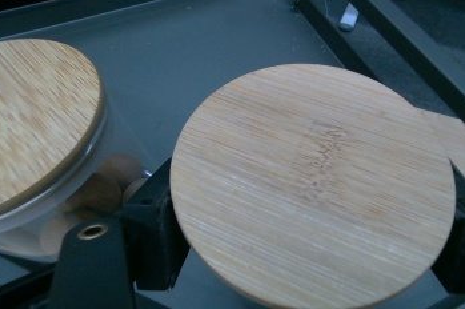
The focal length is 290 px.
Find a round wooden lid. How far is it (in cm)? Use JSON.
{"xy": [313, 192], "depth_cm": 6.4}
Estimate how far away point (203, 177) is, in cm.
6.6
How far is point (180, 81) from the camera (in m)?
0.21
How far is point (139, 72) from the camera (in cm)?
21.3
